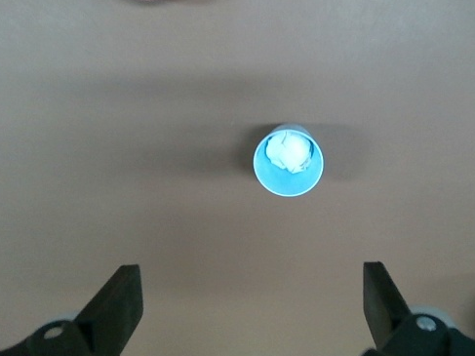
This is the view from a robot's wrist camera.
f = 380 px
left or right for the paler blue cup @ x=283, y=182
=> right
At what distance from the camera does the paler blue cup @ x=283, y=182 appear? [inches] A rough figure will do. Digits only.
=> 18
